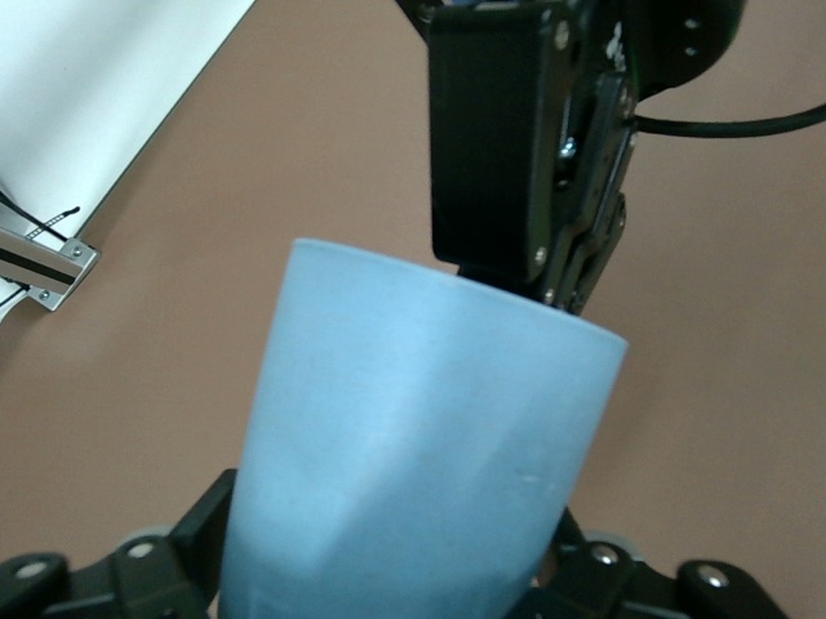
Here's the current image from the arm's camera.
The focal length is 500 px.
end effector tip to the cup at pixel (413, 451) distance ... 8.8 cm
